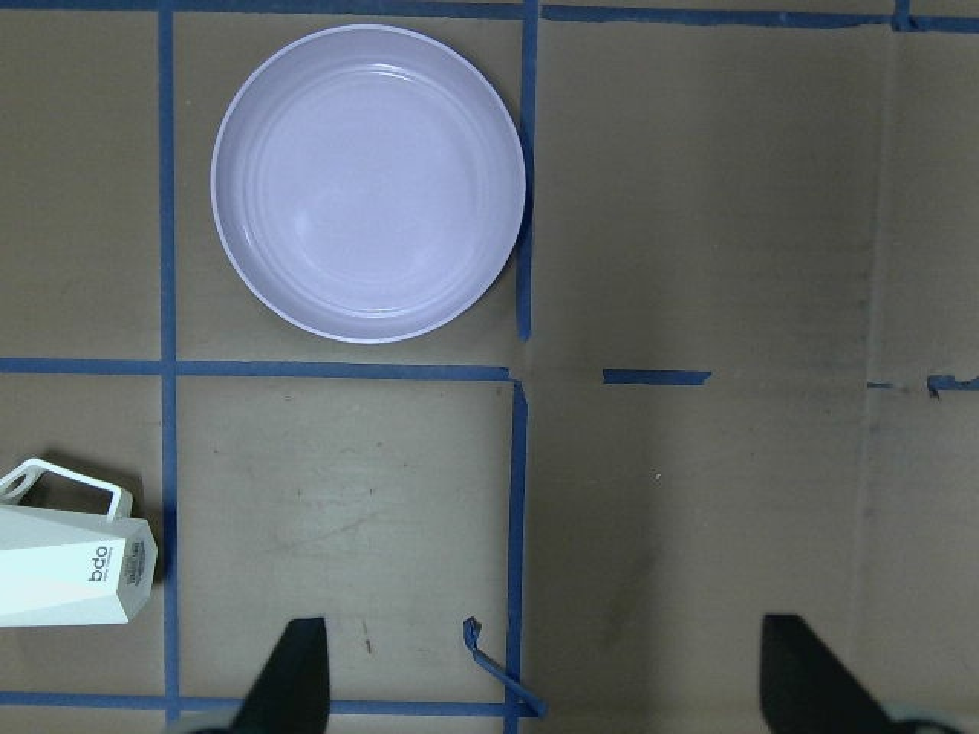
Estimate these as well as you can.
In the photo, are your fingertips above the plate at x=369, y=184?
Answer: no
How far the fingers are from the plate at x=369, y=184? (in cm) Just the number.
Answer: 37.3
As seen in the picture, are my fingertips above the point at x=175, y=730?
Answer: yes
